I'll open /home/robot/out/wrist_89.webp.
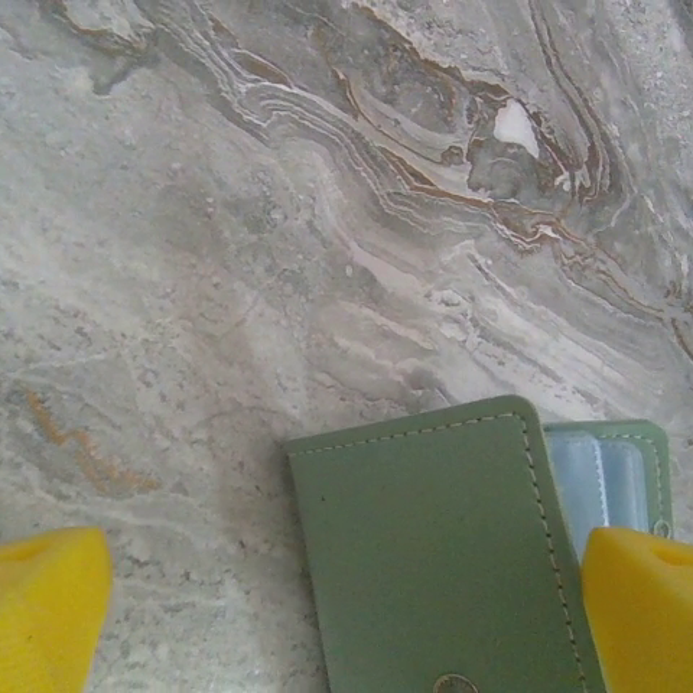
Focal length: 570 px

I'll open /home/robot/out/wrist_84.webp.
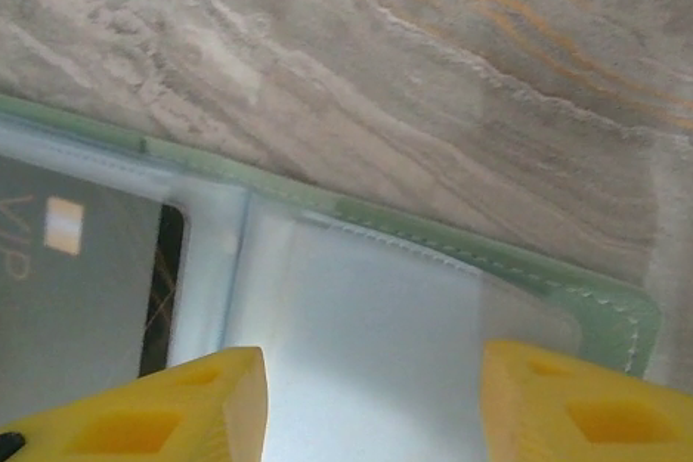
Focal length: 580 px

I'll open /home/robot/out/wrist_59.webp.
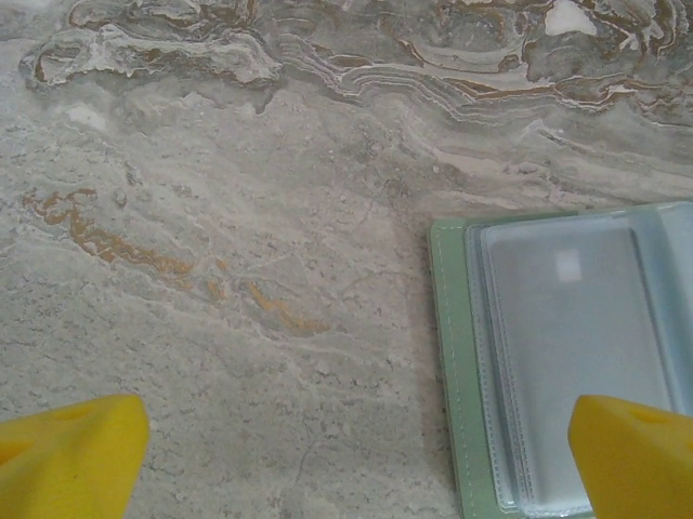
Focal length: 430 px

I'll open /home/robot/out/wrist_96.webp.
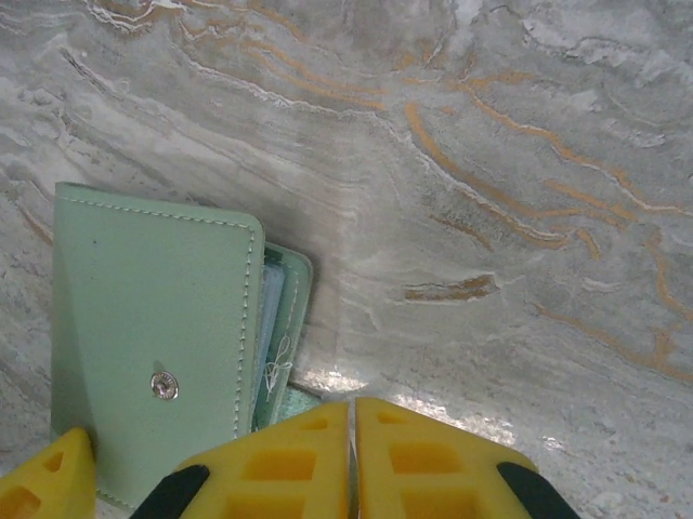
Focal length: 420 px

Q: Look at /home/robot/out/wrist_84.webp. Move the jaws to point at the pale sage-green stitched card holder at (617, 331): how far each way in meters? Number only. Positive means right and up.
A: +0.042, +0.002
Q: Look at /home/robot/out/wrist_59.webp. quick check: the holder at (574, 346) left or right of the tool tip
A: right
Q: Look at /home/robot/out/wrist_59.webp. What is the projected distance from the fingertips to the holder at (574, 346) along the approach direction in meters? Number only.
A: 0.047
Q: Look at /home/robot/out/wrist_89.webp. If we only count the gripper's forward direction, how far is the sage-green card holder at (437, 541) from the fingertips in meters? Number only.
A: 0.014
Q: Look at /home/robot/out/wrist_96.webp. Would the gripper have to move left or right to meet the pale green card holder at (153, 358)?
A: left
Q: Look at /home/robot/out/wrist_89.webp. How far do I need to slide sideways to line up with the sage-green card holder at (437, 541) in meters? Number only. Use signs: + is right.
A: +0.018
